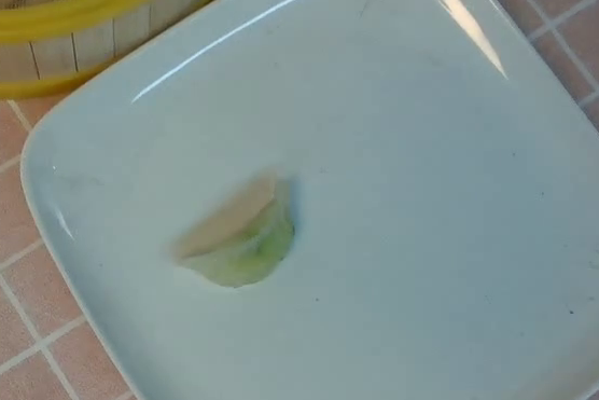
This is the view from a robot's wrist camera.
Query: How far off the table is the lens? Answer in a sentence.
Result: It's 43.1 cm up.
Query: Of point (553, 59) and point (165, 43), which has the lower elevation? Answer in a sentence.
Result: Point (553, 59) is lower.
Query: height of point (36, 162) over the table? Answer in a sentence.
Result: Its height is 2.5 cm.
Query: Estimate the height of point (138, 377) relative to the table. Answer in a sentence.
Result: Its height is 1.6 cm.
